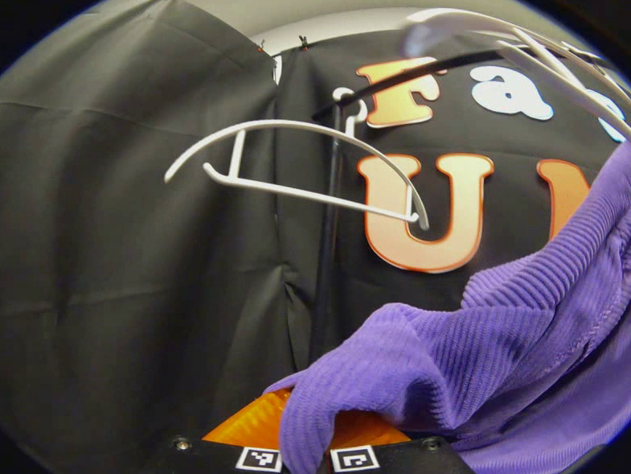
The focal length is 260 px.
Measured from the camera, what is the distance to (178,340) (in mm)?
465

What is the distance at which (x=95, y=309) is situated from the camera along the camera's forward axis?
0.31 meters

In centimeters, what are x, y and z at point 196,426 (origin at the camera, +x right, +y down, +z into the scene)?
(-30.5, 54.4, 43.0)

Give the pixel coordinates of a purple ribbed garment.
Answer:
[518,344]

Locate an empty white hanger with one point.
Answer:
(293, 162)

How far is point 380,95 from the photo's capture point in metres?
0.61

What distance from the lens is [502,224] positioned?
476 mm

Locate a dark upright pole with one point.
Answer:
(327, 231)

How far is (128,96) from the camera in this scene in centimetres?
36.2

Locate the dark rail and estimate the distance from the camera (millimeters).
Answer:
(406,74), 241 millimeters

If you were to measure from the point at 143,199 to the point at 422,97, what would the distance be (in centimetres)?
73.1

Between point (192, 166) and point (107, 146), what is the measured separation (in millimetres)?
229

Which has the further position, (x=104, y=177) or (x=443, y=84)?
(x=443, y=84)

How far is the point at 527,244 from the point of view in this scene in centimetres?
43.9

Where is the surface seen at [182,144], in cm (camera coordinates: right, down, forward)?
(-31.4, -26.1, 52.5)

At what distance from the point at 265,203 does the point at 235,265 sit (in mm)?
240

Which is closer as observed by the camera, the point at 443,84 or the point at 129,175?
the point at 129,175

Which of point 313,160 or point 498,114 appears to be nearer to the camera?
point 498,114

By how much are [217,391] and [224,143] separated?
76.1cm

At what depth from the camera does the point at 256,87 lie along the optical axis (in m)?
0.78

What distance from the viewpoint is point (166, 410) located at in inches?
15.13
